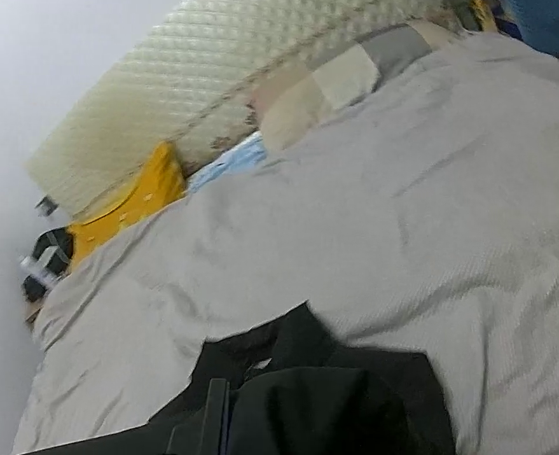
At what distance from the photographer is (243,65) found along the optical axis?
4.131ft

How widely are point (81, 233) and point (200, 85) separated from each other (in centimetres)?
79.1

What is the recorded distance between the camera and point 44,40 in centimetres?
121.0

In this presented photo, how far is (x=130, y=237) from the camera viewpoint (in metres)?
1.237

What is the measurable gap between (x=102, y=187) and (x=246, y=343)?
124.5 cm

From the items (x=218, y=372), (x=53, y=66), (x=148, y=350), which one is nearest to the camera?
(x=218, y=372)

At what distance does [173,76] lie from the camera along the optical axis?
4.211ft

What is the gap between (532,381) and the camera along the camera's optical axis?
320mm

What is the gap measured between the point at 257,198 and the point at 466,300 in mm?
594

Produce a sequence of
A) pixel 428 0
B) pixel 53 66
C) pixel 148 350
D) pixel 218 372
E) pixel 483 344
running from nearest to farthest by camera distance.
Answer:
pixel 483 344
pixel 218 372
pixel 148 350
pixel 428 0
pixel 53 66

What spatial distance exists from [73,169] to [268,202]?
103.9 cm

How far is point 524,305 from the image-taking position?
38.1cm

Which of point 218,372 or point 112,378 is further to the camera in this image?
point 112,378

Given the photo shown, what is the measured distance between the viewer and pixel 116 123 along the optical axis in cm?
137.5

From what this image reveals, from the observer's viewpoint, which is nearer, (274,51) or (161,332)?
(161,332)

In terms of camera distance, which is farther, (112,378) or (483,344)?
(112,378)

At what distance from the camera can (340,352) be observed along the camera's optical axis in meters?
0.449

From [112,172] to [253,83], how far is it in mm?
676

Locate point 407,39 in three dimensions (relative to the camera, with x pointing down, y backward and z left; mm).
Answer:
(-527, -951, -356)

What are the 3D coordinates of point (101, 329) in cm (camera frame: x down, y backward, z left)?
(27.6, -99.0, 49.9)

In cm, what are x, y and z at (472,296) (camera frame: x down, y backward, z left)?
(7.5, -42.7, -23.5)

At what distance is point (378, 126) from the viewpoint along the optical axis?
0.815 metres

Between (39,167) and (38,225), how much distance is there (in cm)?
45.2
